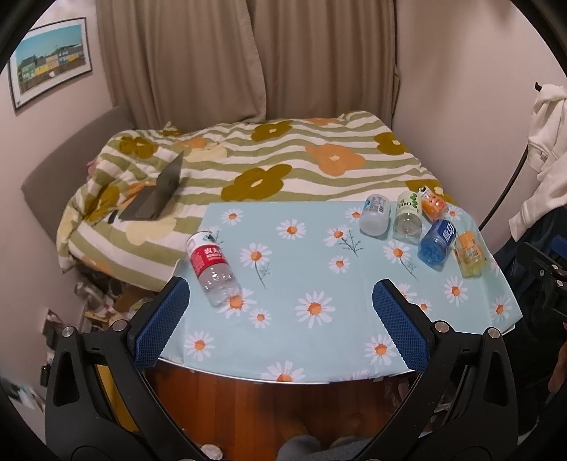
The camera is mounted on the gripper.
The estimated distance from the open laptop at 159,194 to the flowered striped quilt at 284,166 is 0.53 m.
Of the two, the blue bottle at 436,242 and the green-dot bottle at 408,216, the farther is the green-dot bottle.
Of the open laptop at 159,194 and the orange bottle at 433,205, the lower depth value goes to the orange bottle.
